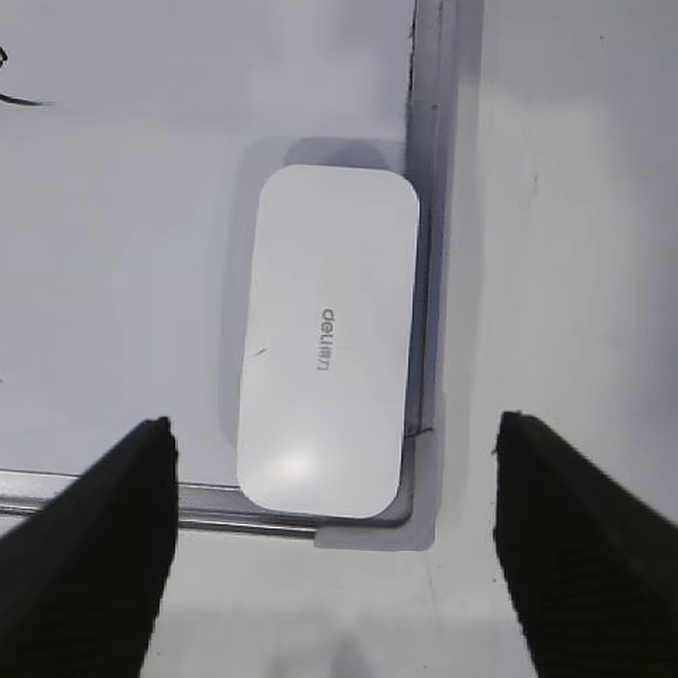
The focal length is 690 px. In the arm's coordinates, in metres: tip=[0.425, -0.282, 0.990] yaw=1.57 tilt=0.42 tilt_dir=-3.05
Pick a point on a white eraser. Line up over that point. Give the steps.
White eraser: at (325, 341)
Spot straight below the gripper: (341, 379)
Offset right in the picture ~ -0.006 m
Offset up in the picture ~ 0.015 m
Picture right, in the arm's axes = (cos(yaw), sin(yaw)) = (cos(1.57), sin(1.57)) = (0.001, 1.000)
Picture up, in the arm's axes = (-sin(yaw), cos(yaw)) = (-1.000, 0.001)
Move = offset right * picture right + offset up * picture up = -0.006 * (0.001, 1.000) + 0.015 * (-1.000, 0.001) = (-0.015, -0.006) m
New position = tip + move = (0.425, -0.282) + (-0.015, -0.006) = (0.410, -0.288) m
Distance to move = sqrt((-0.015)**2 + (-0.006)**2) = 0.016 m
Lined up already (within 0.02 m)? 0.016 < 0.02, so yes
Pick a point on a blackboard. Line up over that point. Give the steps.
Blackboard: at (98, 283)
Spot straight below the gripper: (341, 379)
Offset right in the picture ~ -0.105 m
Offset up in the picture ~ 0.038 m
Picture right, in the arm's axes = (cos(yaw), sin(yaw)) = (cos(1.57), sin(1.57)) = (0.001, 1.000)
Picture up, in the arm's axes = (-sin(yaw), cos(yaw)) = (-1.000, 0.001)
Move = offset right * picture right + offset up * picture up = -0.105 * (0.001, 1.000) + 0.038 * (-1.000, 0.001) = (-0.038, -0.105) m
New position = tip + move = (0.425, -0.282) + (-0.038, -0.105) = (0.387, -0.387) m
Distance to move = sqrt((-0.038)**2 + (-0.105)**2) = 0.112 m
Lined up already (within 0.02 m)? 0.112 >= 0.02, so no
